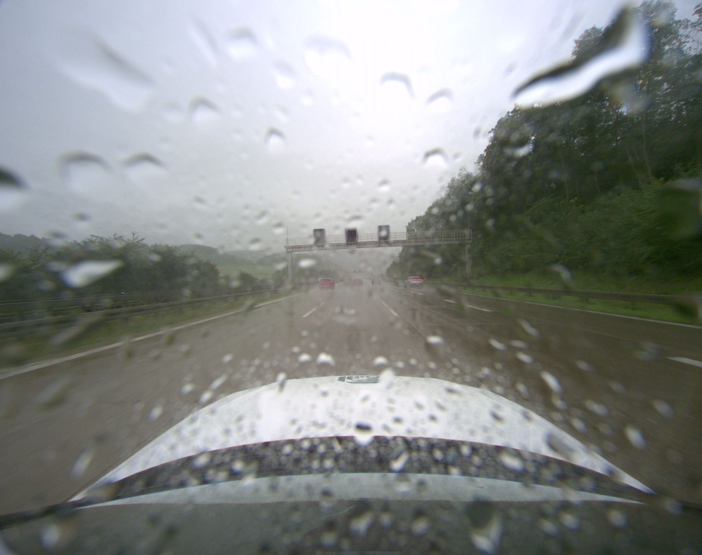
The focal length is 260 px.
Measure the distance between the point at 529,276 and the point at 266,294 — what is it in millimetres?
22433

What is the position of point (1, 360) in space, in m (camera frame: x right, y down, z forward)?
(-6.94, 1.64, 5.15)

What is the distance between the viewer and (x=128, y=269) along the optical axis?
3601 cm

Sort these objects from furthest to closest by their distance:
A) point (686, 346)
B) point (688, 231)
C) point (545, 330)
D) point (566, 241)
point (566, 241)
point (688, 231)
point (545, 330)
point (686, 346)

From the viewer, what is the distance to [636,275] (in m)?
14.4

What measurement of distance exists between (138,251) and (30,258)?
9313 mm

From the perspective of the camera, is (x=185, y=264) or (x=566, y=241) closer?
(x=566, y=241)

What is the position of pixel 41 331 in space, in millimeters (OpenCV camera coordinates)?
(-7277, 1269, 6079)

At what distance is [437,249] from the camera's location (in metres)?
45.7

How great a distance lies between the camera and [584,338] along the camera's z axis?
6263mm

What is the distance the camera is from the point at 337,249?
33905mm

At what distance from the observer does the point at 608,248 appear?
1374 cm

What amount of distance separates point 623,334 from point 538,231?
21.1 metres

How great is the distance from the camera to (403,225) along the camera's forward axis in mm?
33186

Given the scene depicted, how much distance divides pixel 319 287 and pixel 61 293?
88.1 ft

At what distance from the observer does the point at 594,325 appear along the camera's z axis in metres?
7.68

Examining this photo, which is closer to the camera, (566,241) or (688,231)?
(688,231)

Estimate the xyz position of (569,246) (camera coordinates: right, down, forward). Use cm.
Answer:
(1543, -212, 1894)

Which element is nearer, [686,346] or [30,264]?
[686,346]

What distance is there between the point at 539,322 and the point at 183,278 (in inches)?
2149

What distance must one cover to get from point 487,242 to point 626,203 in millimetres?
22999

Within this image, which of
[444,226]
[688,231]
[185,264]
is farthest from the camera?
[444,226]

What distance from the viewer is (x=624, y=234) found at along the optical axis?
13.5 metres
